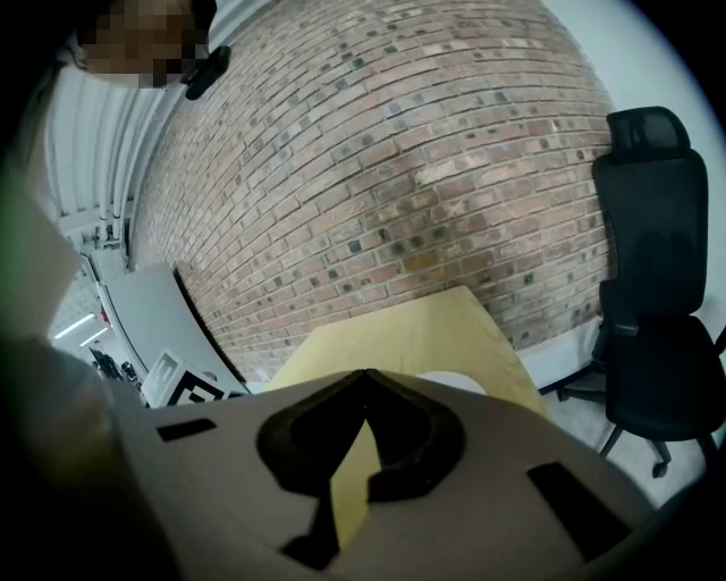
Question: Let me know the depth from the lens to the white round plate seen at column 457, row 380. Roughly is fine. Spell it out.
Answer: twenty-two centimetres

